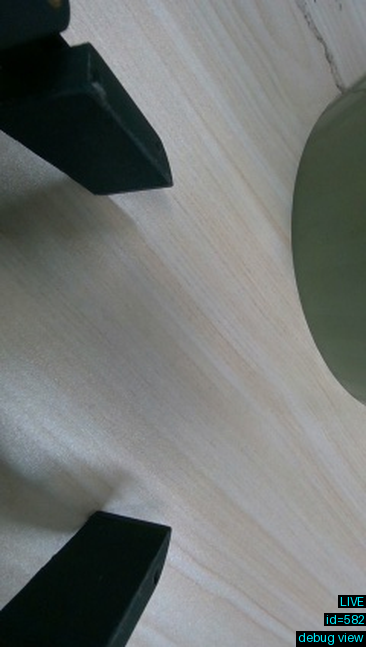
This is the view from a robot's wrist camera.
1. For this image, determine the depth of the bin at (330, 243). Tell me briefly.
Looks like 114 mm.
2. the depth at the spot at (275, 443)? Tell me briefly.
127 mm, roughly.
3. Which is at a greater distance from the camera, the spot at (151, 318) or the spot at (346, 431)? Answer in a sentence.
That would be the spot at (346, 431).
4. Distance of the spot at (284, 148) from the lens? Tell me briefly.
Roughly 130 mm.
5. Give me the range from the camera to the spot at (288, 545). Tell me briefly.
Looks like 131 mm.
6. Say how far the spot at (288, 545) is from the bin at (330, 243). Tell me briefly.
About 118 mm.
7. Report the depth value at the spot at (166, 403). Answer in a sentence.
That's 107 mm.
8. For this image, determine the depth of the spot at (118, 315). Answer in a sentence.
Its depth is about 100 mm.
